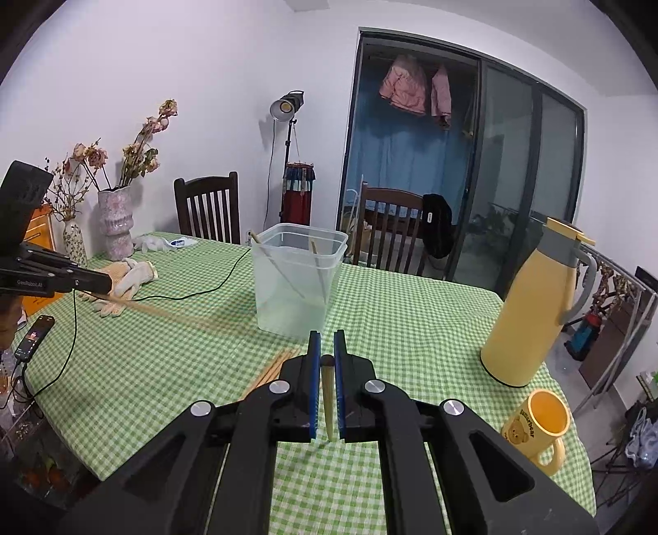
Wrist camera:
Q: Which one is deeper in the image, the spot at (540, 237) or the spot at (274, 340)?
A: The spot at (540, 237) is further.
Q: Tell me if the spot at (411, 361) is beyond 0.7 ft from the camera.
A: yes
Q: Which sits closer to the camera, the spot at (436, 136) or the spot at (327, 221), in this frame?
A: The spot at (327, 221), it seems.
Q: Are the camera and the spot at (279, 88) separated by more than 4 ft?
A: yes
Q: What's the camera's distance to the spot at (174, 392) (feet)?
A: The depth is 1.0 ft.
